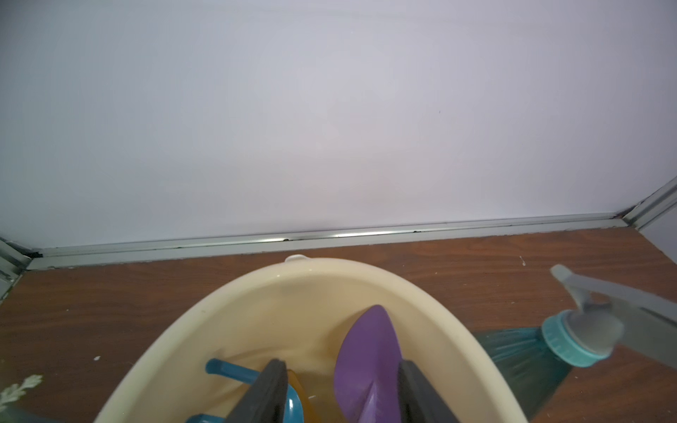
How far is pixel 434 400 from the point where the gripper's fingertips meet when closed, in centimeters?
3.8

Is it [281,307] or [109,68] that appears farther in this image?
[109,68]

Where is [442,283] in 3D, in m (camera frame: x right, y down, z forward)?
(0.161, 0.080, 0.370)

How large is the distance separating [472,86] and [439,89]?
4.0 cm

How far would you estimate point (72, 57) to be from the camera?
0.728ft

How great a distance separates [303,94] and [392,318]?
23.6cm

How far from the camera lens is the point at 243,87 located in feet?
0.838

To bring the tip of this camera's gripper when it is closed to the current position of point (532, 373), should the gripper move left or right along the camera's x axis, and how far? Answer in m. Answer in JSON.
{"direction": "right", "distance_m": 0.148}

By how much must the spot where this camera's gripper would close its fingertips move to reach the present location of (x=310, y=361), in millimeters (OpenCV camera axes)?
(-30, 80, 154)

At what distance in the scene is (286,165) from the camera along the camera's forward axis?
0.329 metres

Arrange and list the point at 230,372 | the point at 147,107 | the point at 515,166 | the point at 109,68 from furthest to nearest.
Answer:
the point at 515,166 → the point at 147,107 → the point at 109,68 → the point at 230,372

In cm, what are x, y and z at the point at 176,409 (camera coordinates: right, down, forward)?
(-9.9, 10.3, 14.4)

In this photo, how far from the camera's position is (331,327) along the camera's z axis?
209 mm

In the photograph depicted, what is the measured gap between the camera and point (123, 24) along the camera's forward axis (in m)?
0.209

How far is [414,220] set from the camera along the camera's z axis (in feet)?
1.439

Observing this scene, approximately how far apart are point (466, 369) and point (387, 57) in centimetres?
27.0

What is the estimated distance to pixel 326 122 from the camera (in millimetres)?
292

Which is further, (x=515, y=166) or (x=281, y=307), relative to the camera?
(x=515, y=166)

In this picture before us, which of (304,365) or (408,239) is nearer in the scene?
(304,365)

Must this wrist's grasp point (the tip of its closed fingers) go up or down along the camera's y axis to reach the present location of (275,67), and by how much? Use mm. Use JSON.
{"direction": "up", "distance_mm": 206}

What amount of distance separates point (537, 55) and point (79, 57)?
18.29 inches

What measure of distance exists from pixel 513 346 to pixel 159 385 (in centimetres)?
24.5

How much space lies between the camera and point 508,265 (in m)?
0.396

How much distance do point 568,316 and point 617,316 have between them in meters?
0.024

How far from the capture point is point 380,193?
385 millimetres

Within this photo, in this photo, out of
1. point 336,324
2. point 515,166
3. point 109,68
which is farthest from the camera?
point 515,166

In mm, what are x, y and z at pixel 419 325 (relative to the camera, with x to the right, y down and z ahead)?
(54, 60, 157)
